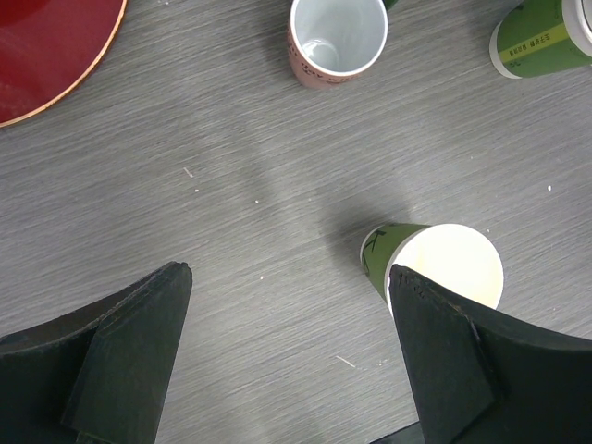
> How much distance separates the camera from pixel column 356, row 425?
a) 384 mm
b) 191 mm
a
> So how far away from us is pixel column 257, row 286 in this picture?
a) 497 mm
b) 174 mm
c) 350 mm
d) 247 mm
c
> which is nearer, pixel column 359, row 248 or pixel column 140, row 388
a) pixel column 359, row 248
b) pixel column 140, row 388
b
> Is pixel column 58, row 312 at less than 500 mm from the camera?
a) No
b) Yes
b
